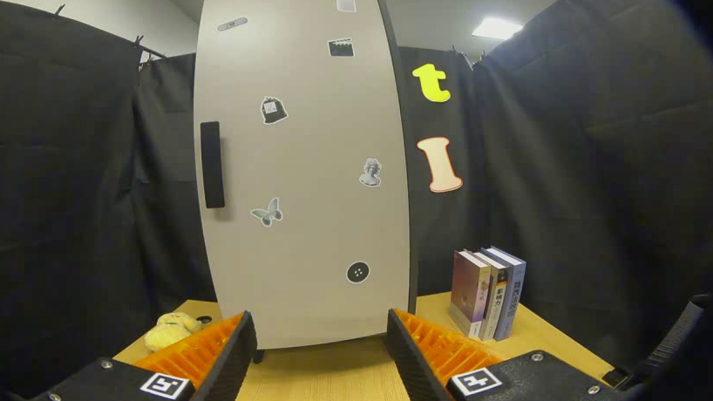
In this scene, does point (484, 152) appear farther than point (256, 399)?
Yes

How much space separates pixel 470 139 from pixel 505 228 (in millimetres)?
572

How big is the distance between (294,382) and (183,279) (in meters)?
0.733

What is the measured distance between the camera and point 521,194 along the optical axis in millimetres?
1115

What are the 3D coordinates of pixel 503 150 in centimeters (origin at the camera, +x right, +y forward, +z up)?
(72.5, 125.1, 27.3)

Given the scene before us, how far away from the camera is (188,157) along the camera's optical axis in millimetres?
962

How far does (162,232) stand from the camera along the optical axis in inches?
36.67

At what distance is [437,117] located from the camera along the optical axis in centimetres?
144.2

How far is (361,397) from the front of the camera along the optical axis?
44.5 cm

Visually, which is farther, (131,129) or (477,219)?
(477,219)

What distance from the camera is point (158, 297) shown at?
0.908 meters

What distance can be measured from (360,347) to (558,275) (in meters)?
0.800

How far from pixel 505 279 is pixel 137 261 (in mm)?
1239

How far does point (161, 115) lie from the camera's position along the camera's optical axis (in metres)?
0.935

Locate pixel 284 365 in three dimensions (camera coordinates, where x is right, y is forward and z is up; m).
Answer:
(-0.155, 0.547, -0.445)

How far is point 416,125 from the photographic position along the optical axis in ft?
4.687

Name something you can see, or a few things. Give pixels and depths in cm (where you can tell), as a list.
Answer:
- cabinet (304, 166)
- dark vertical handle (212, 165)
- yellow soft toy (172, 329): 52.2 cm

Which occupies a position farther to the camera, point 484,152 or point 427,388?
point 484,152
